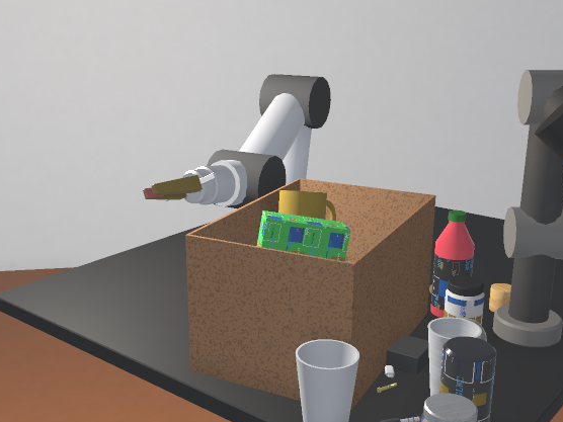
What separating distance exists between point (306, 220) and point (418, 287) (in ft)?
0.813

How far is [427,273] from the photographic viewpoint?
1296 millimetres

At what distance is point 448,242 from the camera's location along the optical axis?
127.7cm

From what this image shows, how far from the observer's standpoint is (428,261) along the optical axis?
1.291 metres

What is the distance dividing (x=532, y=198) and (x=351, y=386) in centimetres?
44.9

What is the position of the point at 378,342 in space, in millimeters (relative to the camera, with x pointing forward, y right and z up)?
(1087, 143, -195)

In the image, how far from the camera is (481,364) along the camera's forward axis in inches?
35.92

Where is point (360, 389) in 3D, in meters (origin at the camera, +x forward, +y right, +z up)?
(1.043, 0.113, -0.254)

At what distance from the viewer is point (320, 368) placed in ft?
2.975

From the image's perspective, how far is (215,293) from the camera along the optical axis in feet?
3.479

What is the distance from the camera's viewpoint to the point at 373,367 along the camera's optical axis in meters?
1.082

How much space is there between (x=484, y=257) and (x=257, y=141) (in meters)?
0.581

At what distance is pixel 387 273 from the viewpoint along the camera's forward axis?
108.0 cm

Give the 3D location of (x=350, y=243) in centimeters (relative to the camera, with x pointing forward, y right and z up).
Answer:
(136.3, 12.8, -6.0)

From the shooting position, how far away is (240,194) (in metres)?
1.308

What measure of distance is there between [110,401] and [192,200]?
1.531 metres
